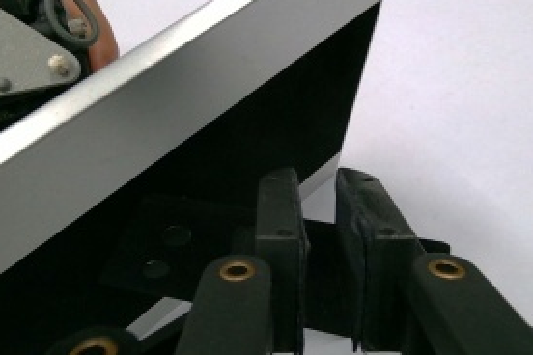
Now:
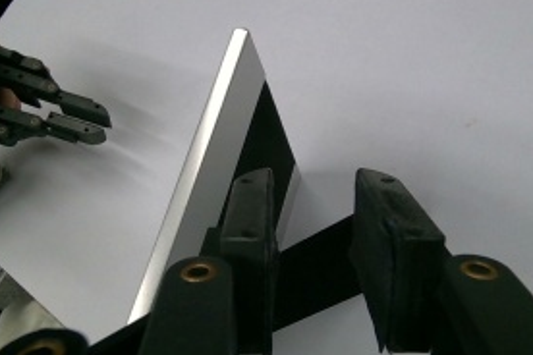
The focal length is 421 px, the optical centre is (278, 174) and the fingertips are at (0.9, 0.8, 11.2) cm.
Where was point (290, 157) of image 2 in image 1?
[332, 149]
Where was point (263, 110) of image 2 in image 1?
[348, 42]
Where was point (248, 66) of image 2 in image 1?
out of view
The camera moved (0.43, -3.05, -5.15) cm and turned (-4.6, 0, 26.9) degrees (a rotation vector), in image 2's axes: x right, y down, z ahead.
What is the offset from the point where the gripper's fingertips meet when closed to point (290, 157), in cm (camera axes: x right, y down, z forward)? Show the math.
Same point in image 1: (332, 149)
Lens distortion: small
Without the rotation = (332, 149) rotated by (4.6, 0, -26.9) degrees = (307, 94)
Disparity in y = 94 − 157 = -63 px
Pixels from centre = 94 − 174 = -80 px
Depth = (focal length × move down − pixels from centre × move ahead) ÷ disparity = (421 × (-3.05) − (-80) × (-5.15)) ÷ (-63) = (-1284.05 − 412) ÷ (-63) = -1696.05 ÷ (-63) = 26.9 cm
Right of the camera = (x − centre x) × depth ÷ focal length = (290 − 278) × 26.9 ÷ 421 = 0.8 cm
Down from the camera = (y − centre y) × depth ÷ focal length = (157 − 174) × 26.9 ÷ 421 = -1.1 cm
Offset = (right, down, depth) − fingertips = (0.8, -1.1, 26.9) − (0.9, 0.8, 11.2) = (-0.1, -1.9, 15.7) cm
Between the fingers? no
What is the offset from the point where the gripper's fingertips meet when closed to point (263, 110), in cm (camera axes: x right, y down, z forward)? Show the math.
Same point in image 1: (348, 42)
Lens distortion: small
Without the rotation = (348, 42) rotated by (4.6, 0, -26.9) degrees = (273, -13)
Disparity in y = -13 − 110 = -123 px
Pixels from centre = -13 − 174 = -187 px
Depth = (focal length × move down − pixels from centre × move ahead) ÷ disparity = (421 × (-3.05) − (-187) × (-5.15)) ÷ (-123) = (-1284.05 − 963.05) ÷ (-123) = -2247.1 ÷ (-123) = 18.3 cm
Right of the camera = (x − centre x) × depth ÷ focal length = (263 − 278) × 18.3 ÷ 421 = -0.7 cm
Down from the camera = (y − centre y) × depth ÷ focal length = (110 − 174) × 18.3 ÷ 421 = -2.8 cm
Offset = (right, down, depth) − fingertips = (-0.7, -2.8, 18.3) − (0.9, 0.8, 11.2) = (-1.6, -3.6, 7.1) cm
Between the fingers? no
